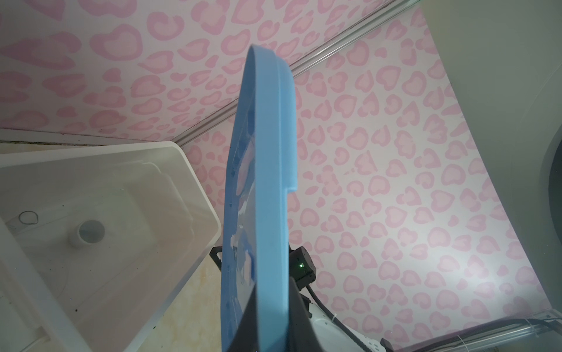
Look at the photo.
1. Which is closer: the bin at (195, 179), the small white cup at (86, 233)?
the small white cup
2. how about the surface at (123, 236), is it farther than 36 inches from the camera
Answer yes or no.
no
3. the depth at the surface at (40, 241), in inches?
12.4 inches
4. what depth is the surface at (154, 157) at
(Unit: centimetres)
44.0 centimetres
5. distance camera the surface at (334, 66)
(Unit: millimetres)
664 millimetres
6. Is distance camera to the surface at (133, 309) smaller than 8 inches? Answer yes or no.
no
